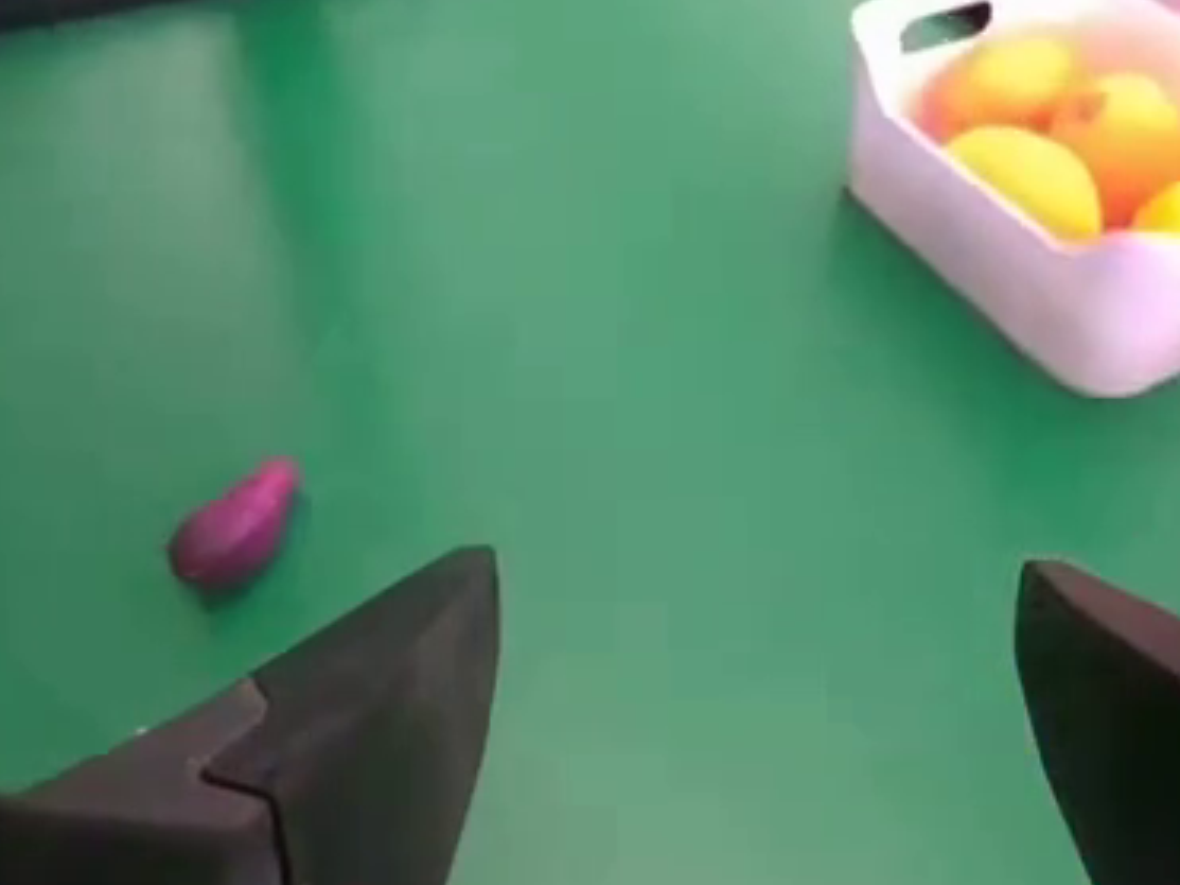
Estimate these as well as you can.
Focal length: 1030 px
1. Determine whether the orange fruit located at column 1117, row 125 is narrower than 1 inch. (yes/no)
No.
